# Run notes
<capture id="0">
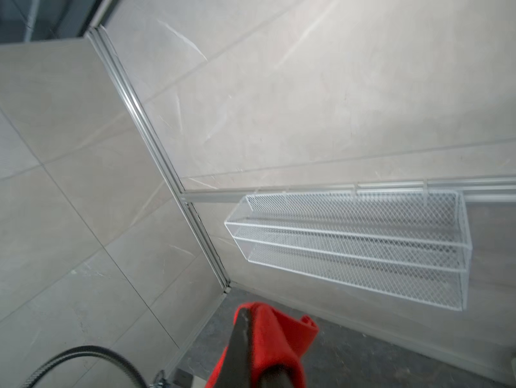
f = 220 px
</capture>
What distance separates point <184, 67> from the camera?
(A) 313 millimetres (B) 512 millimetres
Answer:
B
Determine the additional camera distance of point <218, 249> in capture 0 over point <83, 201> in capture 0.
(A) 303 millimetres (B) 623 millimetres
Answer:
A
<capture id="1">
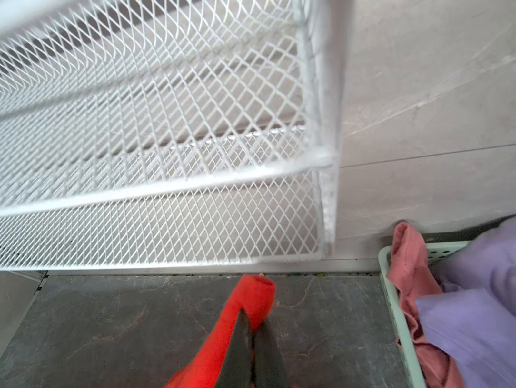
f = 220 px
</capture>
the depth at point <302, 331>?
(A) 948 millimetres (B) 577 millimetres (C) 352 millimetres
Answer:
C
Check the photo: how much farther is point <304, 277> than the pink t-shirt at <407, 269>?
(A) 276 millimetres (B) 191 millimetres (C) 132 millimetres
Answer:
C
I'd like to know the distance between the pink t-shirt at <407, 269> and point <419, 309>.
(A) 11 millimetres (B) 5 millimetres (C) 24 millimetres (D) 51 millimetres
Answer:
D
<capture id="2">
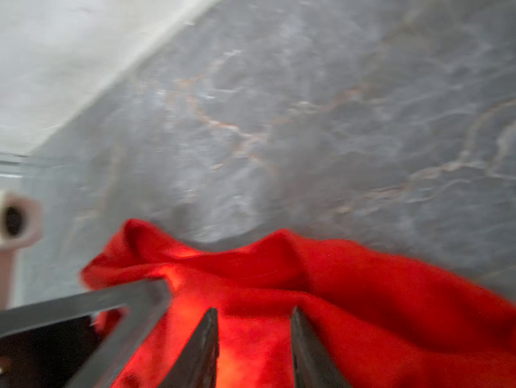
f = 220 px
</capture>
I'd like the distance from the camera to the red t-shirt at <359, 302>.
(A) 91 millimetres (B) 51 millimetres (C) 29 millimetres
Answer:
A
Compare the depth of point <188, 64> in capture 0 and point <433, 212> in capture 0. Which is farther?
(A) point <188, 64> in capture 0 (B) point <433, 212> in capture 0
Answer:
A
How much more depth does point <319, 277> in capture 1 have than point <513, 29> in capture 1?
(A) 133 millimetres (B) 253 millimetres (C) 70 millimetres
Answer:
B
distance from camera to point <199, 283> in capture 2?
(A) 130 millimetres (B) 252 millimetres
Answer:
A
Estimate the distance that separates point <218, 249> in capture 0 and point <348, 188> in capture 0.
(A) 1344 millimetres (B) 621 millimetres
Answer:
B
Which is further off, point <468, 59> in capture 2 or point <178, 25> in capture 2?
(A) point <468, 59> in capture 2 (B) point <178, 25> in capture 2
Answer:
B
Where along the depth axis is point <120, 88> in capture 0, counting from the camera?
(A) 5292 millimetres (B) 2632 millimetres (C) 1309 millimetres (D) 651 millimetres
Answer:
D
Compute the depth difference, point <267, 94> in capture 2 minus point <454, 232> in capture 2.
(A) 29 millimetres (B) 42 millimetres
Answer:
B
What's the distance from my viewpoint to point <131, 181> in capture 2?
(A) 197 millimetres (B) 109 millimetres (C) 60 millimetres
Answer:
A
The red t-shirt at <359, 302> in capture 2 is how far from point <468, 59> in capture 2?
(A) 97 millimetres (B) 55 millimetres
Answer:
A
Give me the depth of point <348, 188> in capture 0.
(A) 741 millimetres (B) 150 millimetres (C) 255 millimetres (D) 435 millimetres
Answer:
D
